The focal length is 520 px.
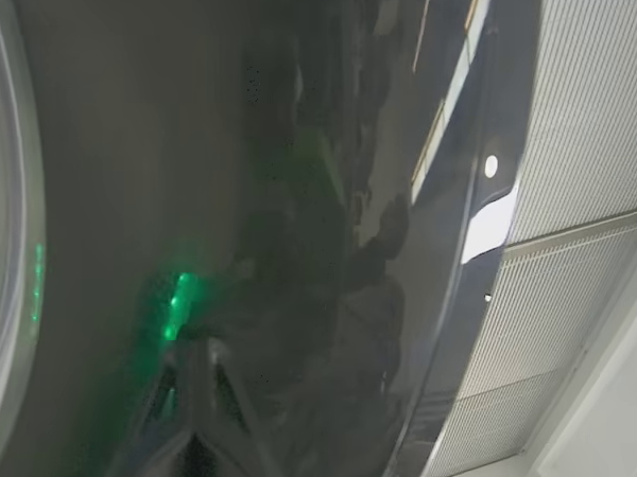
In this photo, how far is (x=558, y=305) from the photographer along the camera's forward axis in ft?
8.661

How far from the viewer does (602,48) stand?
6.130 feet

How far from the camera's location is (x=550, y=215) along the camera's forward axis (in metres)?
2.239

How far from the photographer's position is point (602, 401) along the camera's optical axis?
289.4 centimetres

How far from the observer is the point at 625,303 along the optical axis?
267.7cm

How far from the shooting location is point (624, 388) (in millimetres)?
2778

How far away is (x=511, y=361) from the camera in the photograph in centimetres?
280.1

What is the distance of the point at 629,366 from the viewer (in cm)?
272.3

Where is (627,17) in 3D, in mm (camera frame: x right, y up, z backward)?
(893, 643, -1830)

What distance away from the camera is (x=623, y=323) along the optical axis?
269.2cm
